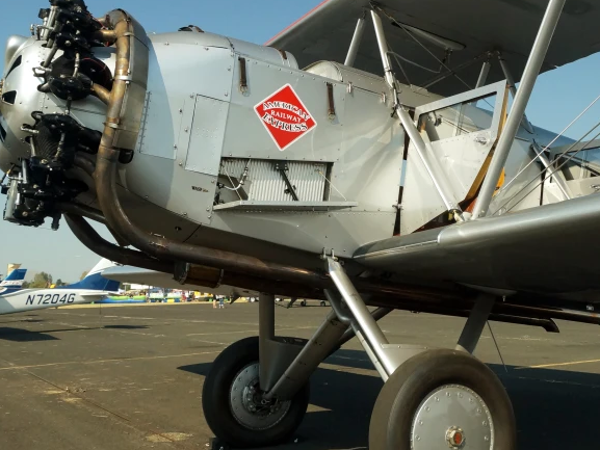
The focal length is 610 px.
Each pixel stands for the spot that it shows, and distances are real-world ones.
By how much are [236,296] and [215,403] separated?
2.87m

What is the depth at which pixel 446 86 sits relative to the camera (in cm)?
694

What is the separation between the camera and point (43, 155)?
3.65m

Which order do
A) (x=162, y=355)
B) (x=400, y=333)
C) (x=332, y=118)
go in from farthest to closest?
1. (x=400, y=333)
2. (x=162, y=355)
3. (x=332, y=118)

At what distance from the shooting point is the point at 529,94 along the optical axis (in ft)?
12.6

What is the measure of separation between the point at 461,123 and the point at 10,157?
3301 millimetres

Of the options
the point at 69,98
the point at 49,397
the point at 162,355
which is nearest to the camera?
the point at 69,98

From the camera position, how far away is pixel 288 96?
4.29m

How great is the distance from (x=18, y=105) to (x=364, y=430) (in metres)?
4.25

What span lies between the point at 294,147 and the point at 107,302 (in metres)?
62.3

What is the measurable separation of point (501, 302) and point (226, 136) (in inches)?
124

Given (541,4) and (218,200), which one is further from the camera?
(541,4)

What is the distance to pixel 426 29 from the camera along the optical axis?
5.48 meters

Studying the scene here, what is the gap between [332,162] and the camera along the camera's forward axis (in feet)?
14.6

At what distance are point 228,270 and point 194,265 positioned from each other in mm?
240

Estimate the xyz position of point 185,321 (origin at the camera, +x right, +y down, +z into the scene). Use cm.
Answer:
(-523, 442, 2831)

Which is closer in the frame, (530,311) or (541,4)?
(541,4)

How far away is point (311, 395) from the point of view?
801 cm

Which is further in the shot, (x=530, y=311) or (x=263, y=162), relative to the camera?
(x=530, y=311)

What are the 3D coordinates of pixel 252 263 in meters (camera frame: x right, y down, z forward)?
(-0.32, 0.26, 4.17)

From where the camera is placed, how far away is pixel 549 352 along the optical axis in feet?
47.4

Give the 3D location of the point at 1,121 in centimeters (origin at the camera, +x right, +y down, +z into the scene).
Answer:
(-187, -65, 386)

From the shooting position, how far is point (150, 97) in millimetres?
3840
